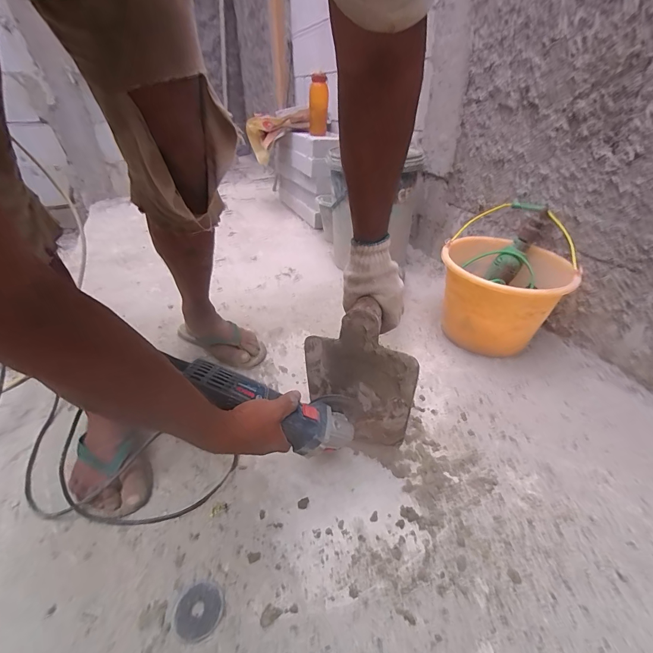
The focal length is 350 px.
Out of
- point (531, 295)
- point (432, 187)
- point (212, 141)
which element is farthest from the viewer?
point (432, 187)

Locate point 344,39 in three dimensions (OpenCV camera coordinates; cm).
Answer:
(1.8, -29.1, 35.3)

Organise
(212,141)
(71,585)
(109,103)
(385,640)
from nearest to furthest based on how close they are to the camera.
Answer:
(385,640), (71,585), (109,103), (212,141)

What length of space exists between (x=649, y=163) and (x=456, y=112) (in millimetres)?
555

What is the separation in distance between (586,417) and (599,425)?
22 millimetres

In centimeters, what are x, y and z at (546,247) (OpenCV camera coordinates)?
(52.6, -18.8, 83.1)

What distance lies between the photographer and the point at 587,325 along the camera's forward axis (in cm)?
79.1

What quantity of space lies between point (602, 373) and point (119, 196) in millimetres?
2350

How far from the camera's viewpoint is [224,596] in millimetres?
444

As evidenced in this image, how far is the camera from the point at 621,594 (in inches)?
16.83

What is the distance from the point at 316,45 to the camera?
1828 mm

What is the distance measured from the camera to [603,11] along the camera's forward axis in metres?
0.658

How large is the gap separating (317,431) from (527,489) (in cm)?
35.2

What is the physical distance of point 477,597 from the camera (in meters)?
0.434

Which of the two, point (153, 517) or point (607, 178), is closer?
point (153, 517)

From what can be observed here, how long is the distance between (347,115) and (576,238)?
641mm

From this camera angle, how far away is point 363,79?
36.2cm

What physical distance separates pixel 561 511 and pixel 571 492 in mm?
44

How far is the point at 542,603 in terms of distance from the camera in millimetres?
425

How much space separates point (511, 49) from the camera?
83.6 centimetres

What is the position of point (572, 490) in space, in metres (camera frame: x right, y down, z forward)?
(0.382, 0.256, 0.541)

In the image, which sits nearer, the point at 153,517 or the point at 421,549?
the point at 421,549

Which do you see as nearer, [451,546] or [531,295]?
[451,546]
